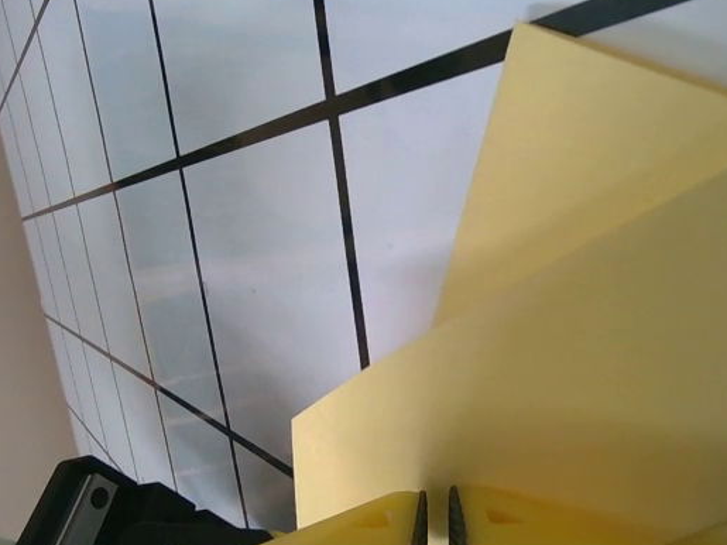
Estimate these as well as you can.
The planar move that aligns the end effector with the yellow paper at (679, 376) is 0.03 metres to the right and 0.04 metres up.
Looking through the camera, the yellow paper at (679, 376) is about 0.06 metres away.
